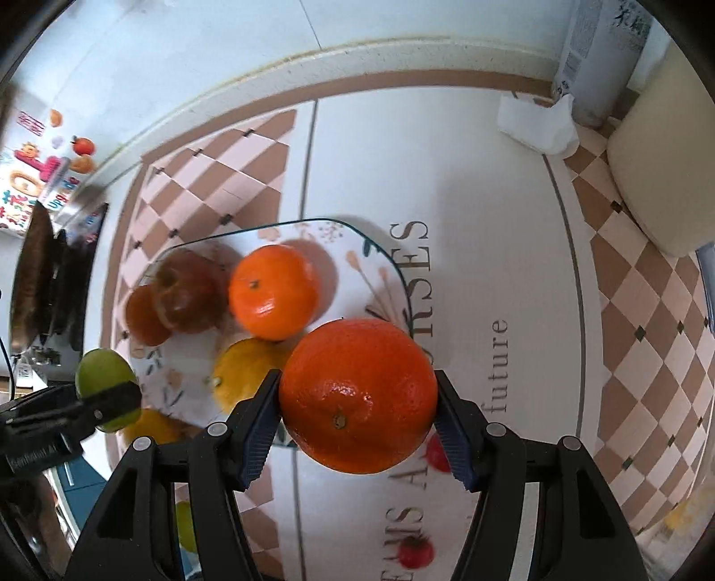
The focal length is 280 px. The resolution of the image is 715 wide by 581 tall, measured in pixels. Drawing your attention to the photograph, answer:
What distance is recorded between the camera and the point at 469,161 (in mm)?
200

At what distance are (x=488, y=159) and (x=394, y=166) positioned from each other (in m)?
0.08

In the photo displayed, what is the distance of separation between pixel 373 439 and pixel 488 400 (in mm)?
124

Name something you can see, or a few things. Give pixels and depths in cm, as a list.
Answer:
- orange (357,393): 8.4 cm
- bench (469,178): 19.8 cm

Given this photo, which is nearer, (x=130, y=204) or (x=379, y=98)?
(x=379, y=98)

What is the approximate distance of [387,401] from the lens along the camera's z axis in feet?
0.28

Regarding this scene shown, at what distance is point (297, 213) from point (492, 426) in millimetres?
213

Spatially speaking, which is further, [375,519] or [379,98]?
[379,98]

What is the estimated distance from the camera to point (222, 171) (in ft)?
0.85

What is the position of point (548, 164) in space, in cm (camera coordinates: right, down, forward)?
(17.7, -12.8, 18.3)

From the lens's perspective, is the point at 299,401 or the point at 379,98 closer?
the point at 299,401

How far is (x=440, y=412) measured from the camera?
0.297 feet

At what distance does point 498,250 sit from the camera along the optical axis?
0.604ft

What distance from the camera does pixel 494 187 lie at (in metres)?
0.19

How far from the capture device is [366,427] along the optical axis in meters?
0.08

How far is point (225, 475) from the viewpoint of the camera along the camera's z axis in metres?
0.06

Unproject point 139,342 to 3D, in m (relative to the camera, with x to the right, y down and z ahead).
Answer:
(-0.193, 0.034, 0.189)

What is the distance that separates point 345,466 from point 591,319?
0.21m
